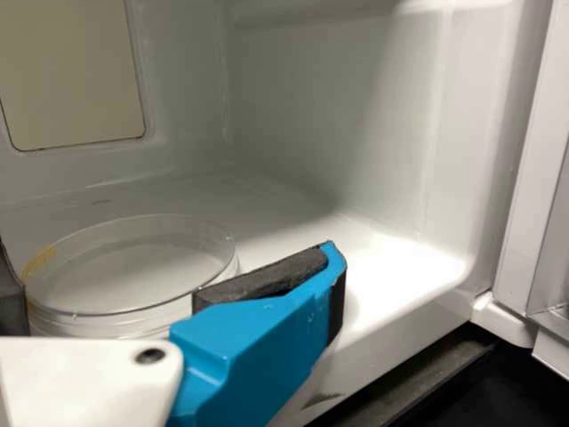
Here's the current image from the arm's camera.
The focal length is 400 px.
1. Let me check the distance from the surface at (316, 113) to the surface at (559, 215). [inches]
6.2
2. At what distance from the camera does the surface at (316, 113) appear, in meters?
0.273
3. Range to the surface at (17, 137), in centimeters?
31.8
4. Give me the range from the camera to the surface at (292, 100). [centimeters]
29.6
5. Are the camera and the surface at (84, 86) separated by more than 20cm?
yep
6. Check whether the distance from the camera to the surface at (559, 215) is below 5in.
nope
